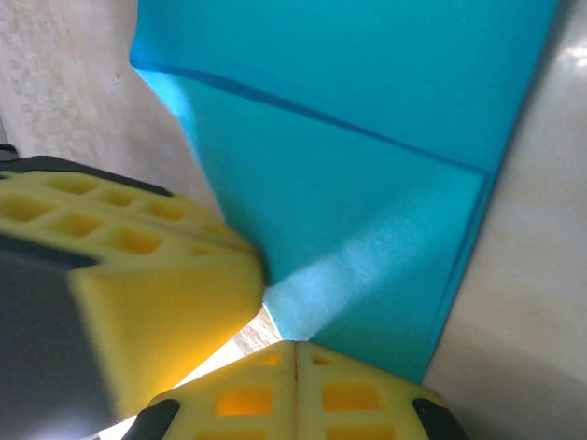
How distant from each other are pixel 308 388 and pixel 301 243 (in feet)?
0.096

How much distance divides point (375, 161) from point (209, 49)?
51mm

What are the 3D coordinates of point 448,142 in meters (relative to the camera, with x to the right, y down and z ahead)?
(0.022, -0.011, 0.051)

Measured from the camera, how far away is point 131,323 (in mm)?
67

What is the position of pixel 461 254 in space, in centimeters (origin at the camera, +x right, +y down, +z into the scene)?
(2.5, 0.5, 5.5)

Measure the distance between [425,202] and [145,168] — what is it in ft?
0.376

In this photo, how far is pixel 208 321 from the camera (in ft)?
0.259

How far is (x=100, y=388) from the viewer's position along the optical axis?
70 millimetres

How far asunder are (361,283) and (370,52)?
0.135ft

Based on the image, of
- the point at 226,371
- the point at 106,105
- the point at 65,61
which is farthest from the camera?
the point at 65,61

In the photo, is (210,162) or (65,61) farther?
(65,61)

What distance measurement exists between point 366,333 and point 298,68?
5.4 centimetres

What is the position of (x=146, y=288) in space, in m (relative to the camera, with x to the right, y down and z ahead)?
(-0.027, 0.013, 0.068)

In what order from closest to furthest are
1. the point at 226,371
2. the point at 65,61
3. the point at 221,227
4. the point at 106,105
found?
the point at 226,371
the point at 221,227
the point at 106,105
the point at 65,61

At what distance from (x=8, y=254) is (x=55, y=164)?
49 mm

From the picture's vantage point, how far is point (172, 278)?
0.233 feet

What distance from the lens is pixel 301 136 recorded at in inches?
2.82

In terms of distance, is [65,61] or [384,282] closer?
[384,282]

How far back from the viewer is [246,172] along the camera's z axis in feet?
0.290

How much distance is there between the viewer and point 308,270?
0.271 feet

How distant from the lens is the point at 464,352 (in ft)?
0.194

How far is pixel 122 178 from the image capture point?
105 millimetres

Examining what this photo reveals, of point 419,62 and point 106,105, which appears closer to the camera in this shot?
point 419,62
